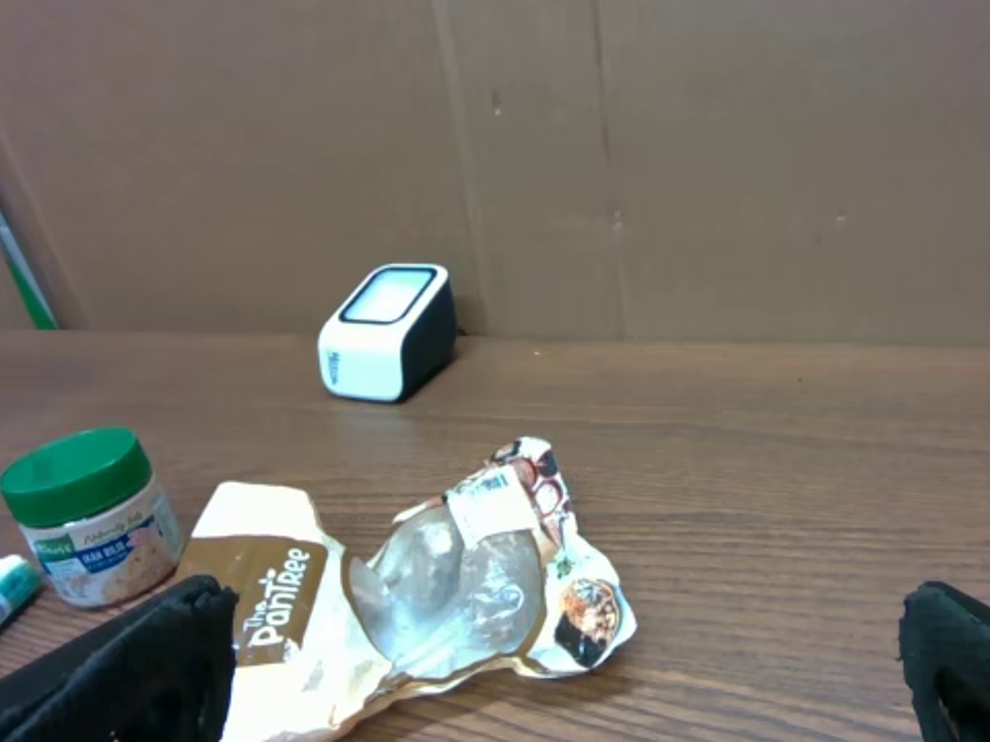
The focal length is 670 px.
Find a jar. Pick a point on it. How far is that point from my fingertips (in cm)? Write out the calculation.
Where the fingertips would meet: at (582, 614), depth: about 9.5 cm
Jar: at (83, 493), depth: about 35.2 cm
Ahead = object depth - fingertip depth = 35.2 - 9.5 = 25.7 cm
Right of the fingertips: about -26.5 cm
Down from the fingertips: about 3.2 cm
Total distance = sqrt(ahead^2 + right^2 + down^2) = sqrt(25.7^2 + (-26.5)^2 + 3.2^2) = 37.1 cm
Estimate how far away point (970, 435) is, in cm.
44.6
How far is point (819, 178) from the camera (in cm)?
54.2
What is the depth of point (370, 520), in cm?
43.1
